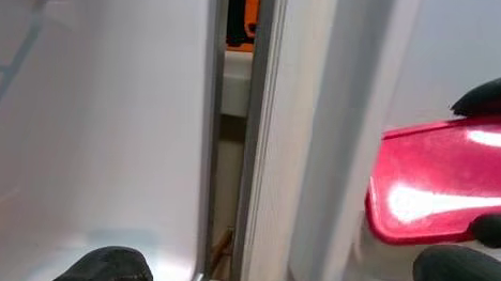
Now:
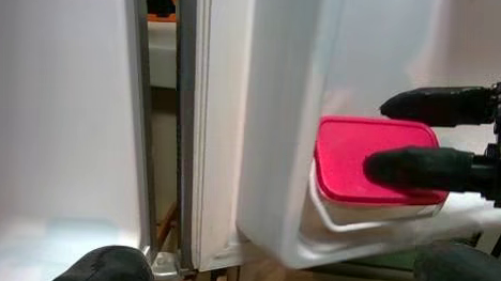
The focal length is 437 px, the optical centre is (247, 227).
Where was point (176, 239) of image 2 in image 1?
[227, 268]
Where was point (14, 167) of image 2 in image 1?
[78, 182]
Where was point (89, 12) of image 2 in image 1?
[166, 37]
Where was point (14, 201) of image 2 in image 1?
[74, 216]
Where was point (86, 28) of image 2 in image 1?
[161, 52]
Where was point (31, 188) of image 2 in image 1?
[92, 204]
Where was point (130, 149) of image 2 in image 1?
[191, 171]
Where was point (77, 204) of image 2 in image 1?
[134, 223]
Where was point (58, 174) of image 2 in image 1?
[119, 192]
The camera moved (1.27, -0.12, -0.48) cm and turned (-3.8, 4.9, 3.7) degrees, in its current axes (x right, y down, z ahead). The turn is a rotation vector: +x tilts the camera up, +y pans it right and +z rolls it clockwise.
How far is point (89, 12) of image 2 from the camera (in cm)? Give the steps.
Same point in image 1: (166, 37)
Lens distortion: small
With the camera's turn undone = (166, 37) rotated by (3.8, -4.9, -3.7) degrees = (110, 4)
Disparity in x = 110 − 89 = 21 px
Pixels from centre = 110 − 247 = -137 px
Depth = (focal length × move right − pixels from centre × move ahead) / disparity = (437 × 1.27 − (-137) × (-0.48)) / 21 = (554.99 − 65.76) / 21 = 489.23 / 21 = 23.3 cm
